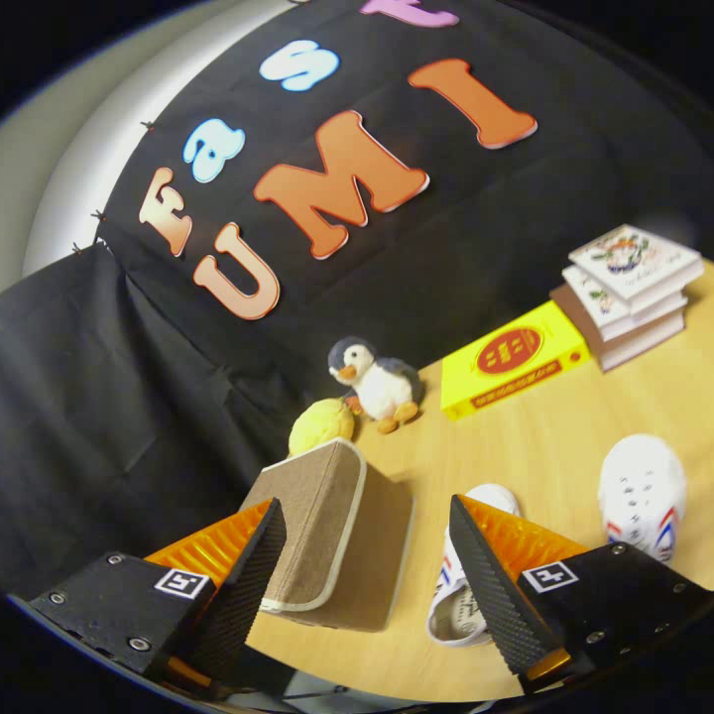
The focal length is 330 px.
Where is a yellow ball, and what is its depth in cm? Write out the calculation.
Pixel: (324, 422)
Opposite edges: (292, 432), (351, 414)
Size in pixels = √((351 − 292)² + (432 − 414)²) = 62 px
True size ≈ 13.6 cm
Distance = focal length × true size ÷ size in pixels = 330 × 13.6 ÷ 62 = 72.4 cm
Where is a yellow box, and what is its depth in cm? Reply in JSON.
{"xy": [532, 350], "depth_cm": 49.6}
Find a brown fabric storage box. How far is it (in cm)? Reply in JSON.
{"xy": [346, 507], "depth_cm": 33.1}
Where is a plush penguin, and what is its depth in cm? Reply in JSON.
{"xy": [381, 378], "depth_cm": 63.8}
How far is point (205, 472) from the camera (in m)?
1.009
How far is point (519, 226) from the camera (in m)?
0.604
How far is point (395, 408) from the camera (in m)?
0.639
